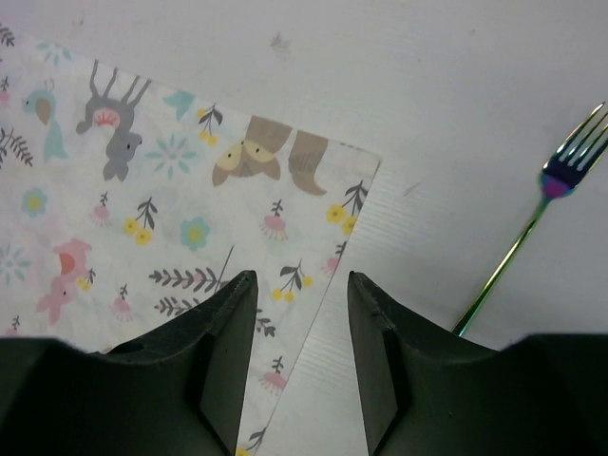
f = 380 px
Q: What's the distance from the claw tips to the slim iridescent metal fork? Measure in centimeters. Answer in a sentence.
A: From the fingertips, the distance to the slim iridescent metal fork comes to 21.6 cm.
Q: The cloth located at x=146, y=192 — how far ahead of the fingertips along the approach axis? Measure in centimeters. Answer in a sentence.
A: Along where the gripper points, the separation between its tips and the cloth is 14.3 cm.
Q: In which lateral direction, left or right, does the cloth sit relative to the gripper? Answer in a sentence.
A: Relative to the end effector, the cloth falls on the left.
